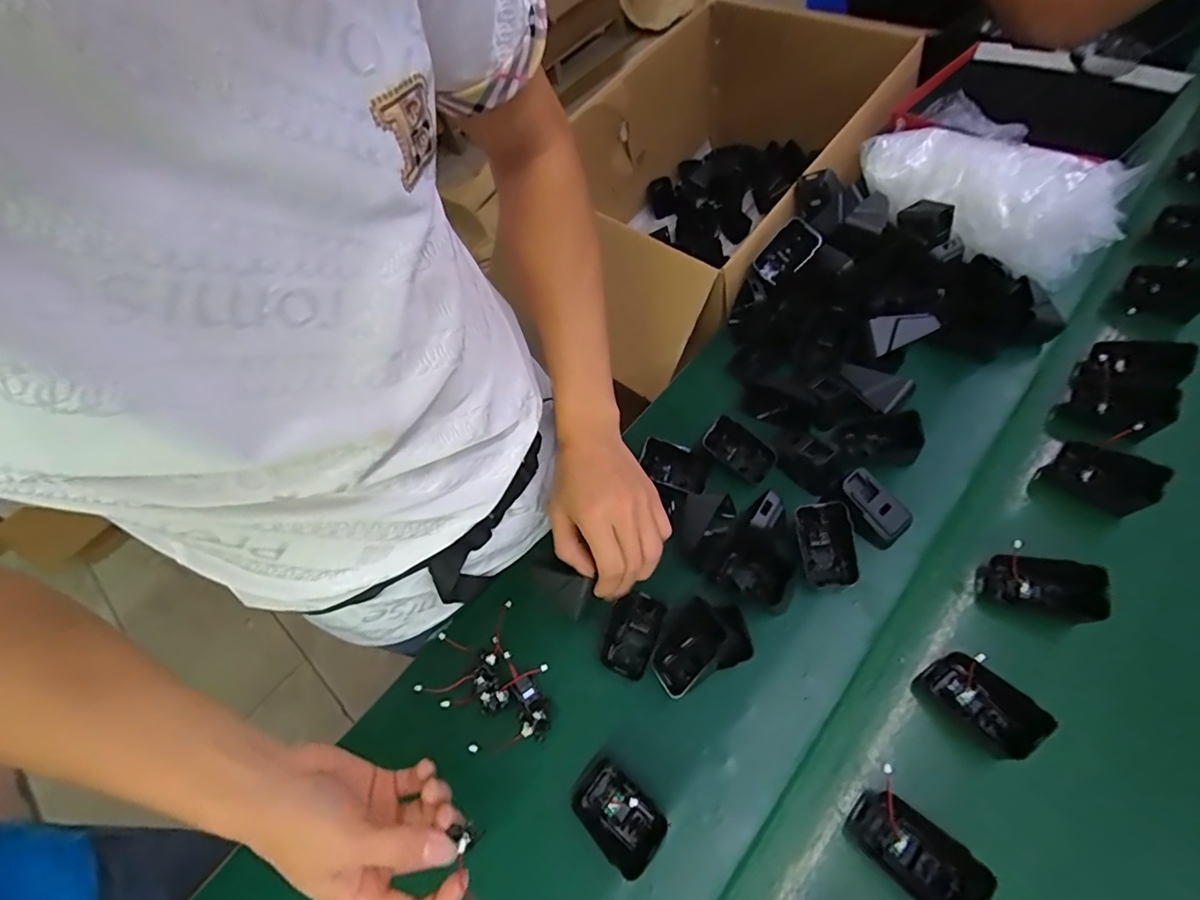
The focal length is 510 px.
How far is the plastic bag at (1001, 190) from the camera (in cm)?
54.8
